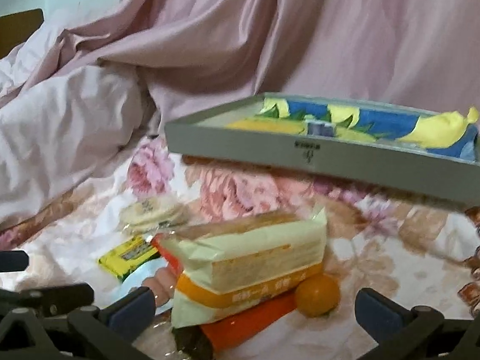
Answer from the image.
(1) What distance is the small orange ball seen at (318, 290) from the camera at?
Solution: Looks like 22.8cm.
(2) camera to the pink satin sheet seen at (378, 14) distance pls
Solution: About 44.7cm.
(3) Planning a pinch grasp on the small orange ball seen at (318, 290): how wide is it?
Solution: Roughly 3.6cm.
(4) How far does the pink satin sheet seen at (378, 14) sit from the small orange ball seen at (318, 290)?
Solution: approx 50.1cm
